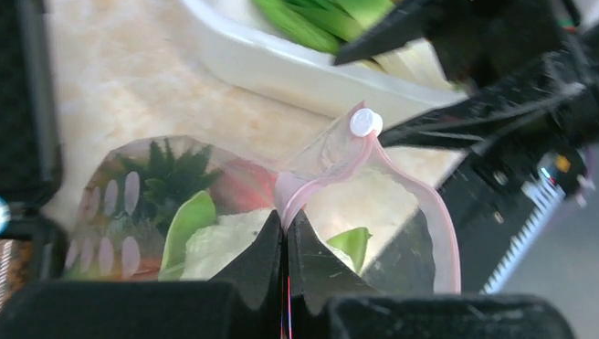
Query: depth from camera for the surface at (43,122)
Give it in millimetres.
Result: 316
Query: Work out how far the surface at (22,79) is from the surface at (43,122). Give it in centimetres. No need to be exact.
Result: 4
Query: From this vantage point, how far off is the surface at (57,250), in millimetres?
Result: 348
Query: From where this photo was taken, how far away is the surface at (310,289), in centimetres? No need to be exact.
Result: 8
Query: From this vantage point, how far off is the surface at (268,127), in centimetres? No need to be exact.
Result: 47
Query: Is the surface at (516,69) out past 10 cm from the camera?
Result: Yes
